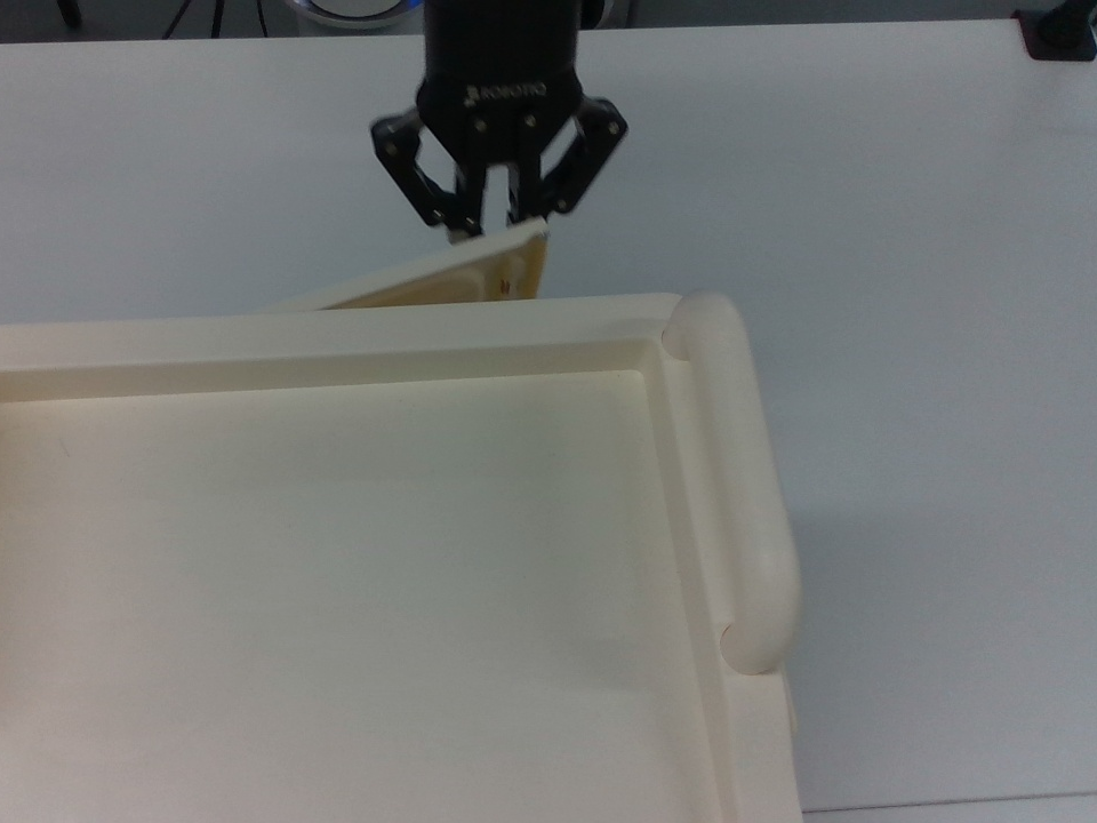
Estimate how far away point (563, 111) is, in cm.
51.6
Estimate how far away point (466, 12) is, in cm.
45.9
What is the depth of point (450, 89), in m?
0.50
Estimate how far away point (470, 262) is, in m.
0.57
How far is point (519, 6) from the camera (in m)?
0.45
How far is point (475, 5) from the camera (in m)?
0.45
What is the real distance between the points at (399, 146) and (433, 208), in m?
0.04
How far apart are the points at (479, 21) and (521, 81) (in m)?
0.03
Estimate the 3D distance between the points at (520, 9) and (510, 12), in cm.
0.5
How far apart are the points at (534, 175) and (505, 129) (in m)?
0.03
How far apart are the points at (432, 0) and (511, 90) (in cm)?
6.1
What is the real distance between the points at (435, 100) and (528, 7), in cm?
6.8
